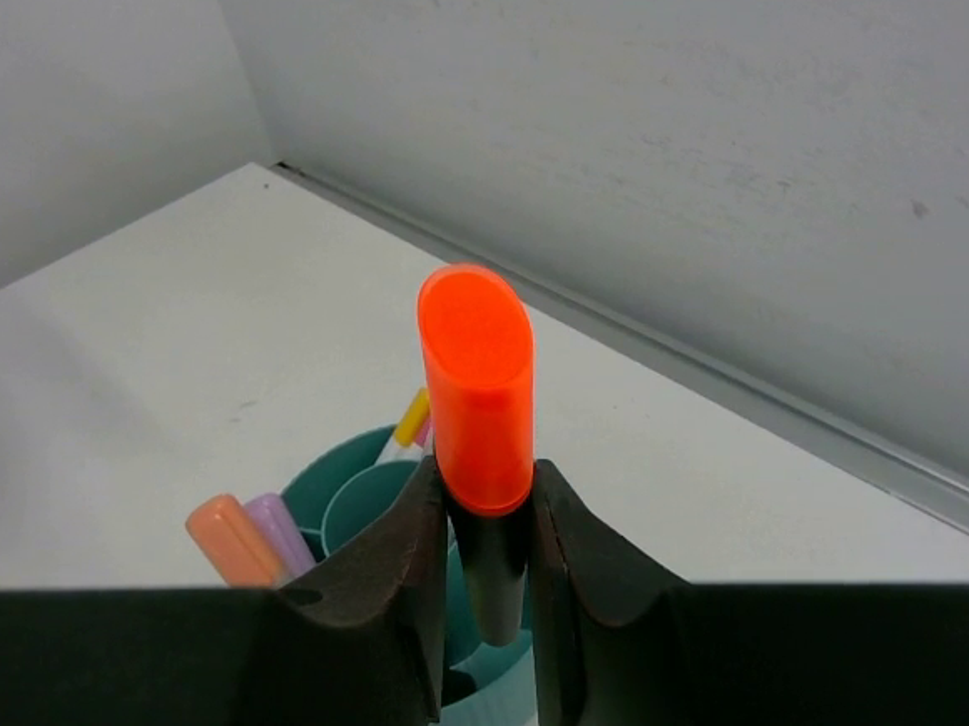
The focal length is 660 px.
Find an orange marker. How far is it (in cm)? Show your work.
Pixel: (219, 526)
Edges: (212, 565), (258, 532)
Size in the image = sqrt((258 - 212)**2 + (565 - 532)**2) = 57 px
Actual size ~ 2.2 cm
Depth = focal length * actual size / size in the image = 660 * 2.2 / 57 = 25.5 cm
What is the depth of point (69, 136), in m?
0.707
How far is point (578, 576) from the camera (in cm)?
8.5
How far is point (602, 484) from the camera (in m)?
0.418
